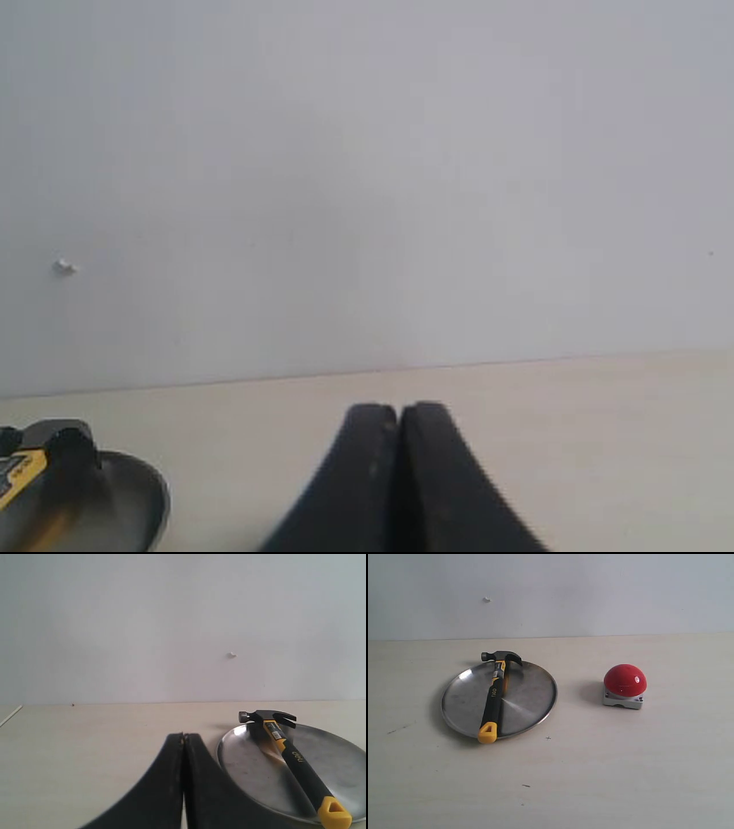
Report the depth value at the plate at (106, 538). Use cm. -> From the lens, the plate at (106, 538) is about 56.8 cm away.
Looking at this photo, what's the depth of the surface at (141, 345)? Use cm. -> The distance between the lens and the surface at (141, 345) is 76.6 cm.
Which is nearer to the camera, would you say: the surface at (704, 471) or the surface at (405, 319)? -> Looking at the surface at (704, 471) and the surface at (405, 319), what sits nearer the lens is the surface at (704, 471).
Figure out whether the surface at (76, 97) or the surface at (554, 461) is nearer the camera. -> Of the surface at (554, 461) and the surface at (76, 97), the camera is closer to the surface at (554, 461).
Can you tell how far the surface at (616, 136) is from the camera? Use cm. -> From the lens, the surface at (616, 136) is about 60.7 cm away.
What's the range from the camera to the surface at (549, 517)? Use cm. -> From where the picture was taken, the surface at (549, 517) is about 50.8 cm away.
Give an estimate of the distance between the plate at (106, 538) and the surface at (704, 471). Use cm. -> Between the plate at (106, 538) and the surface at (704, 471), the distance is 38.0 cm.
